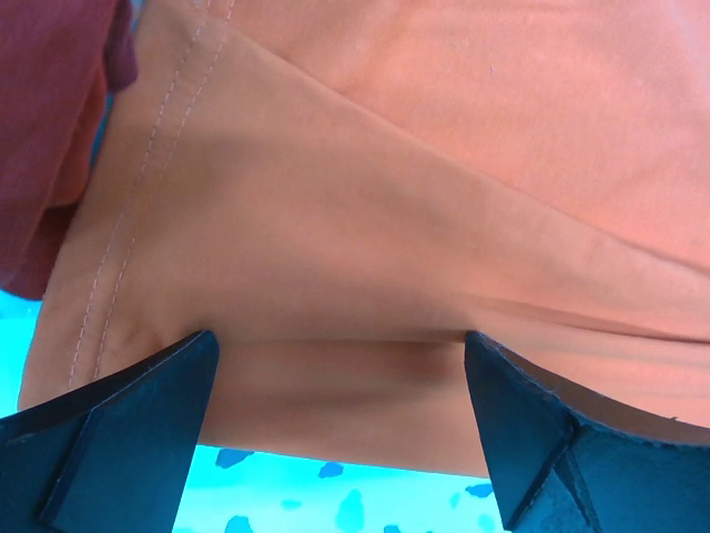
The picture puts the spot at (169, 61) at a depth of 13.0 cm.
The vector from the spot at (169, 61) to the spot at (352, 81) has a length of 5.6 cm.
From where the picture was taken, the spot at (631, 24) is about 15.2 cm away.
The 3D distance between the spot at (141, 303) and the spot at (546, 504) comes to 12.6 cm.
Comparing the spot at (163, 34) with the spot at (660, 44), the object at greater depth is the spot at (660, 44).
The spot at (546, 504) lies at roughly 8.6 cm from the camera.
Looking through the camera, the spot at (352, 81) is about 14.0 cm away.
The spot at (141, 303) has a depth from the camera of 13.9 cm.
